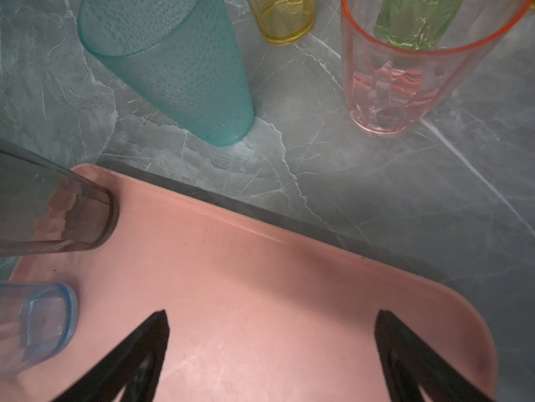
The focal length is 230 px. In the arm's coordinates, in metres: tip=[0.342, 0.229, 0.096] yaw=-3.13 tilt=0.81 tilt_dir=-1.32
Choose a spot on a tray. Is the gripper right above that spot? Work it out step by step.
Tray: pixel (271, 300)
Going straight down, the gripper lands at: (292, 301)
Offset right in the picture ≈ -0.016 m
Offset up in the picture ≈ 0.000 m
Picture right, in the arm's axes = (cos(yaw), sin(yaw)) = (cos(-3.13), sin(-3.13)) = (-1.000, -0.012)
Picture up, in the arm's axes = (-sin(yaw), cos(yaw)) = (0.012, -1.000)
Move = offset right · picture right + offset up · picture up = -0.016 · (-1.000, -0.012) + 0.000 · (0.012, -1.000) = (0.016, 0.000) m
Goal = tip + move = (0.342, 0.229) + (0.016, 0.000) = (0.358, 0.229) m
Distance to move = √(0.016² + 0.000²) = 0.016 m
Lined up (within 0.02 m)? 0.016 < 0.02, so yes
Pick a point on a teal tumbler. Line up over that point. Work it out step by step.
Teal tumbler: pixel (167, 45)
Going straight down, the gripper lands at: (292, 301)
Offset right in the picture ≈ -0.041 m
Offset up in the picture ≈ 0.114 m
Picture right, in the arm's axes = (cos(yaw), sin(yaw)) = (cos(-3.13), sin(-3.13)) = (-1.000, -0.012)
Picture up, in the arm's axes = (-sin(yaw), cos(yaw)) = (0.012, -1.000)
Move = offset right · picture right + offset up · picture up = -0.041 · (-1.000, -0.012) + 0.114 · (0.012, -1.000) = (0.042, -0.114) m
Goal = tip + move = (0.342, 0.229) + (0.042, -0.114) = (0.384, 0.115) m
Distance to move = √(0.042² + (-0.114)²) = 0.121 m
Lined up before the move (within 0.02 m)? 0.121 ≥ 0.02, so no
